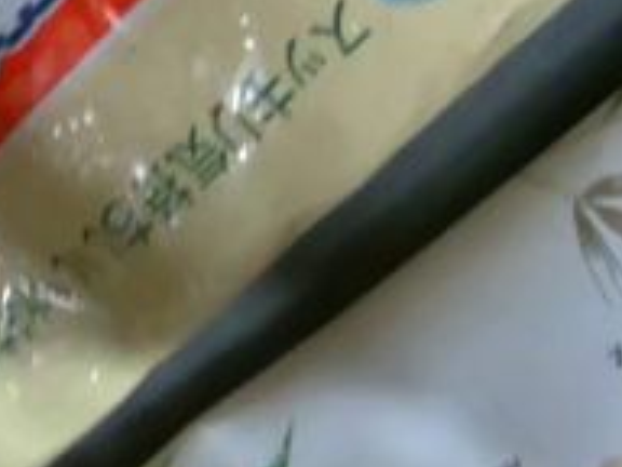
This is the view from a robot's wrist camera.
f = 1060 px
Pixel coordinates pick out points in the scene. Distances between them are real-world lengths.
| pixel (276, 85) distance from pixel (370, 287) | 44 mm |
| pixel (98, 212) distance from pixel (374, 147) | 38 mm |
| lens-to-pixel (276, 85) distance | 137 mm |
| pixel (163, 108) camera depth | 136 mm |
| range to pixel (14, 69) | 130 mm |
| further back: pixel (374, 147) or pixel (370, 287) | pixel (370, 287) |
